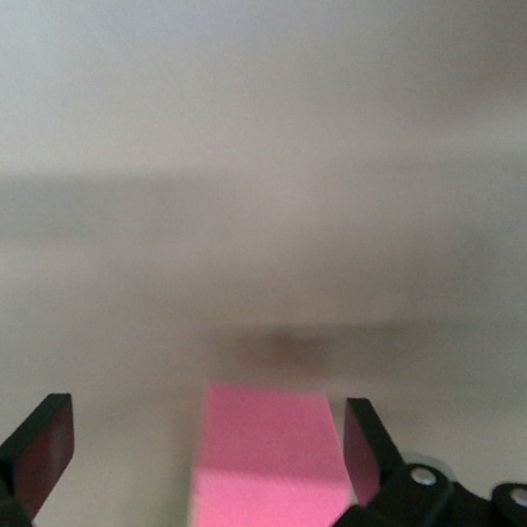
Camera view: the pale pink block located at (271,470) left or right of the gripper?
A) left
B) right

B

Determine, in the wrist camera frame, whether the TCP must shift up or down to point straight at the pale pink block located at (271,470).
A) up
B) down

B

